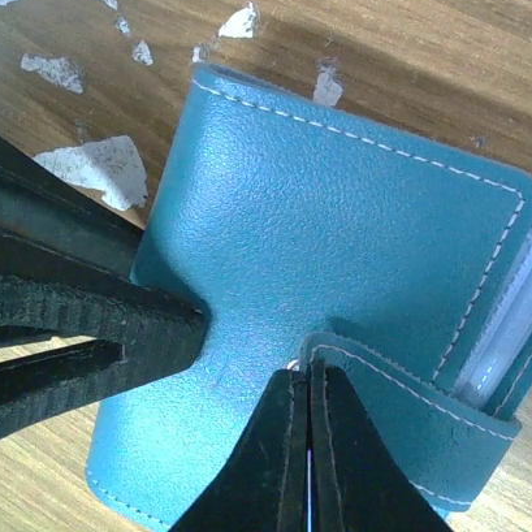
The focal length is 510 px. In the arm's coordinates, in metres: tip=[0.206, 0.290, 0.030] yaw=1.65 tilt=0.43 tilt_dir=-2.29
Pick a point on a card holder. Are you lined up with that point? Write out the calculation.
Card holder: at (340, 238)
Spot straight below the gripper: (338, 350)
Error right in the picture ~ 0.005 m
Error up in the picture ~ 0.030 m
Picture right, in the arm's axes = (cos(yaw), sin(yaw)) = (cos(1.65), sin(1.65)) = (-0.079, 0.997)
Picture up, in the arm's axes = (-sin(yaw), cos(yaw)) = (-0.997, -0.079)
Move = error right * picture right + error up * picture up = 0.005 * (-0.079, 0.997) + 0.030 * (-0.997, -0.079) = (-0.030, 0.003) m
Goal = tip + move = (0.206, 0.290) + (-0.030, 0.003) = (0.176, 0.293) m
Distance to move = sqrt((-0.030)**2 + 0.003**2) = 0.030 m
Lined up (within 0.02 m)? 0.030 >= 0.02, so no
